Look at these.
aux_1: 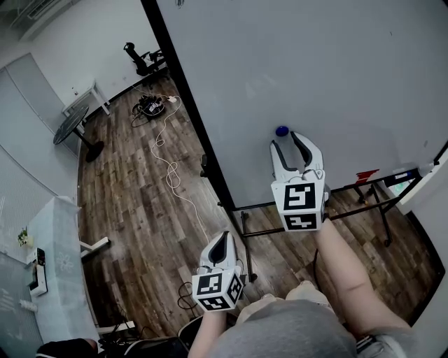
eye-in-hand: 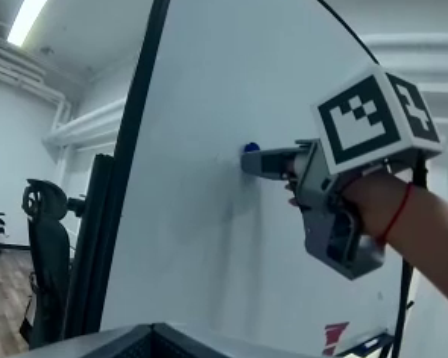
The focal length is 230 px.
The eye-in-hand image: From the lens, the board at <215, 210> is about 300 millimeters away.
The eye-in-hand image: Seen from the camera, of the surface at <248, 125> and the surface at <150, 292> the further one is the surface at <248, 125>.
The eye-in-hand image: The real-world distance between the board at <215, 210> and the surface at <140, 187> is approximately 104 millimeters.
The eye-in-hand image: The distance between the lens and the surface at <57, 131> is 2884 millimeters.
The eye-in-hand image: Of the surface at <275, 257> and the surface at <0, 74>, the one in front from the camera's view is the surface at <275, 257>.
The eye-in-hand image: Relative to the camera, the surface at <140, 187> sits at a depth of 242 millimeters.
